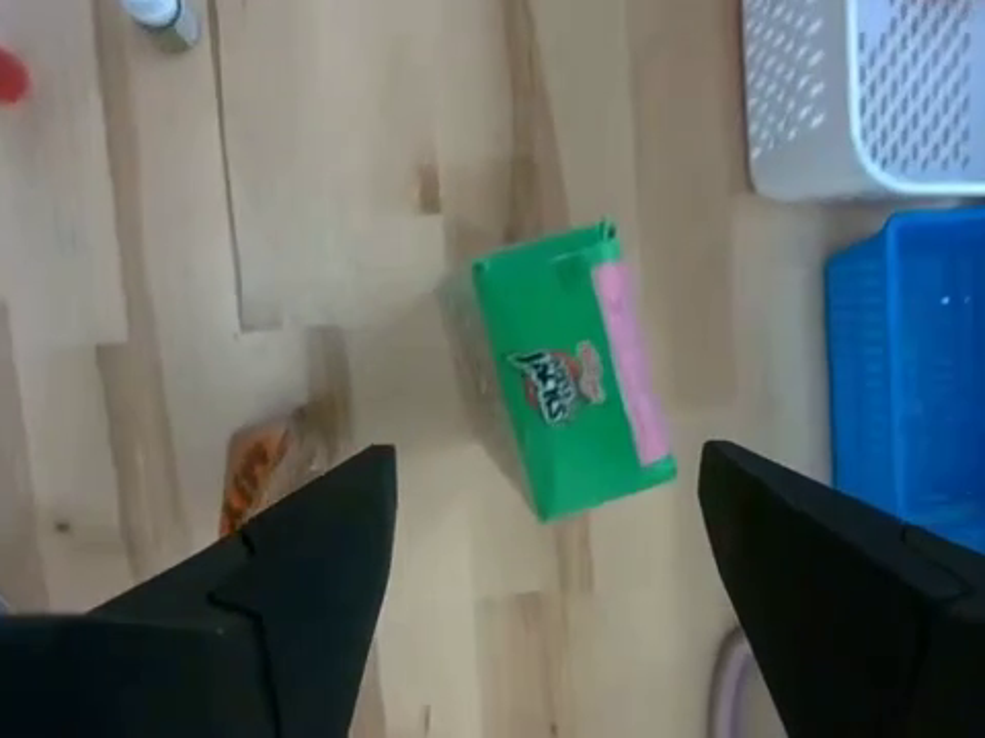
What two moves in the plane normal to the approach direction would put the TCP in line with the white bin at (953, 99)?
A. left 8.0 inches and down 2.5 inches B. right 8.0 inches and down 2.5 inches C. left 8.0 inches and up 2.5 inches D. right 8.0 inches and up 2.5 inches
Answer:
D
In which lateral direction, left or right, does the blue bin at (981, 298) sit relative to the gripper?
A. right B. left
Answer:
A
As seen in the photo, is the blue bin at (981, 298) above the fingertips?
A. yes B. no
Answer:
A
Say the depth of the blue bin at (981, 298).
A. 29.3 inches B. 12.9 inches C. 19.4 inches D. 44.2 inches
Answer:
B
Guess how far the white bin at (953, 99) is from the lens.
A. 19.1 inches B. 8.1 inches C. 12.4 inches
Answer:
C
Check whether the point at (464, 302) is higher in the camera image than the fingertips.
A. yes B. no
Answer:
A
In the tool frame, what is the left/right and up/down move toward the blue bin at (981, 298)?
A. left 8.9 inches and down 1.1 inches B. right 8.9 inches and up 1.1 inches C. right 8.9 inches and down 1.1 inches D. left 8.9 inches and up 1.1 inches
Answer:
C
